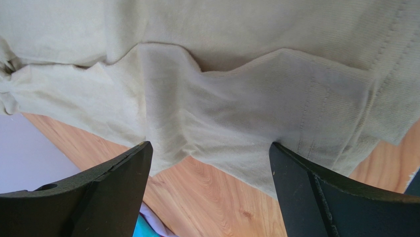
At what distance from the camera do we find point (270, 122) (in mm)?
134

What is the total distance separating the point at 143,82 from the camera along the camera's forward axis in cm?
17.0

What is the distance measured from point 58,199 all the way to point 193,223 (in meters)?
0.41

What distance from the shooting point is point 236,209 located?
26.4cm

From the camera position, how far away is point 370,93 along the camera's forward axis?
0.09m

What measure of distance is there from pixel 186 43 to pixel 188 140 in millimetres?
95

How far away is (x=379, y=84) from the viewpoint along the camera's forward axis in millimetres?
89

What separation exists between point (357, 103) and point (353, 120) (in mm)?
10

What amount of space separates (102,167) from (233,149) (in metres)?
0.10

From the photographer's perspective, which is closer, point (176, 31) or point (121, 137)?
point (176, 31)

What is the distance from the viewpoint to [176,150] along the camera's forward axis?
20.4cm

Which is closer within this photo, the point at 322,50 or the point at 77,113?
the point at 322,50

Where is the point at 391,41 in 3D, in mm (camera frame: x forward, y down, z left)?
(79, -28, -67)

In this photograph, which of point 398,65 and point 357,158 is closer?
point 398,65

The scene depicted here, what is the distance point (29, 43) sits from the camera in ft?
0.72

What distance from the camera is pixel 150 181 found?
1.211ft

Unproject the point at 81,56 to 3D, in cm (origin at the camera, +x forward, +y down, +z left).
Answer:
(19.0, -5.5, 11.3)
